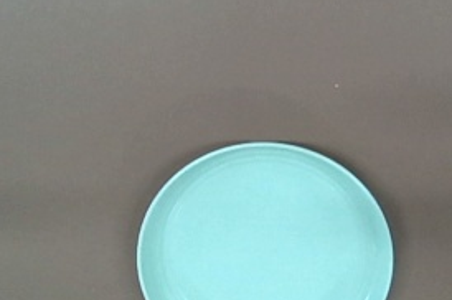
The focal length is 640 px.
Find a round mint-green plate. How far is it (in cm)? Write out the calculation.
Location: (268, 251)
Edge pixels: (137, 258), (391, 258)
Span in pixels = 391 - 137 = 254 px
Actual span ~ 19.8 cm
Depth = focal length * actual span / span in pixels = 640 * 19.8 / 254 = 49.9 cm
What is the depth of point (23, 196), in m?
0.512
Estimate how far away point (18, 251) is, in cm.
52.6
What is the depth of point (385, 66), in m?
0.475
